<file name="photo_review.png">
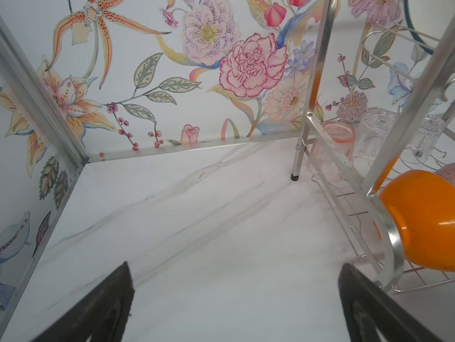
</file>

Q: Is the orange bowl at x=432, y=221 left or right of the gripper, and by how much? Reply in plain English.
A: It's 21.7 centimetres right.
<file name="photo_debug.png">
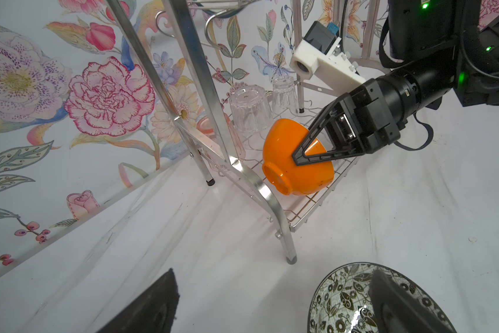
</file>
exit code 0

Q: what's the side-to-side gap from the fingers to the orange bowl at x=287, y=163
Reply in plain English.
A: Approximately 2.1 centimetres right.
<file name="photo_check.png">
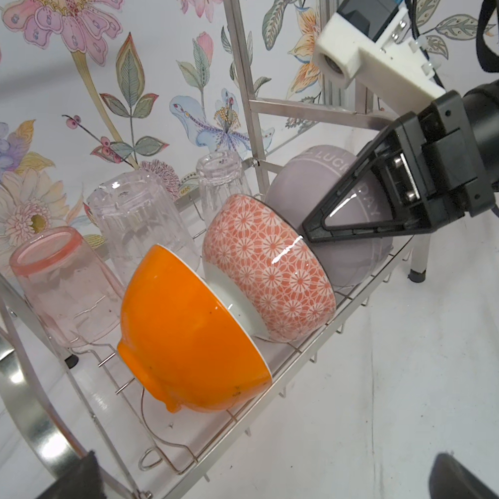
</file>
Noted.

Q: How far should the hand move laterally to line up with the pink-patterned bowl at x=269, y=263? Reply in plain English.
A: Estimate: 0.4 centimetres right.
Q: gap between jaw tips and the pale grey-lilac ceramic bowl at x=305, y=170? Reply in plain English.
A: About 20.8 centimetres.
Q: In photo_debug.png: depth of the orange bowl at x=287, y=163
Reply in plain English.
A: Roughly 25.1 centimetres from the viewpoint.
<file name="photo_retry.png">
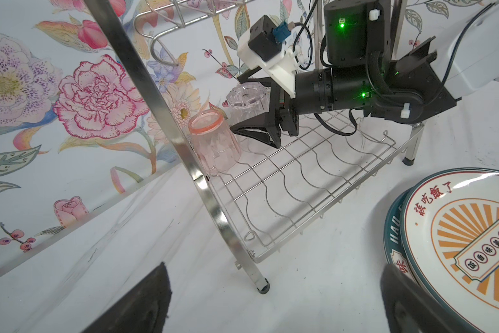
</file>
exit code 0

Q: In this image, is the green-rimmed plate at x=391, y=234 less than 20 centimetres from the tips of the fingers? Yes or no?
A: No.
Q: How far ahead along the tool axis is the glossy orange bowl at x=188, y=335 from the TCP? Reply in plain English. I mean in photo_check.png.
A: 9.7 centimetres along the approach axis.
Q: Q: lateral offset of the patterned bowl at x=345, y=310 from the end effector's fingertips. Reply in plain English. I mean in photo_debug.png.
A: Roughly 7.7 centimetres right for the patterned bowl at x=345, y=310.
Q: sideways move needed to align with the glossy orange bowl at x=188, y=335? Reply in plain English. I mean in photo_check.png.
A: Best guess: 4.3 centimetres left.
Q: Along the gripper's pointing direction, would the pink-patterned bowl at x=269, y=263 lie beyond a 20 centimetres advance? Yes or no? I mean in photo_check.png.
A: No.
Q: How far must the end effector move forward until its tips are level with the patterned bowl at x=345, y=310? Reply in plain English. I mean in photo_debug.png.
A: Estimated 6.1 centimetres.
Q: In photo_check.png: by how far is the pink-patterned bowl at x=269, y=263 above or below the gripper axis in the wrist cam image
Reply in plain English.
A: A correction of 0.5 centimetres up.
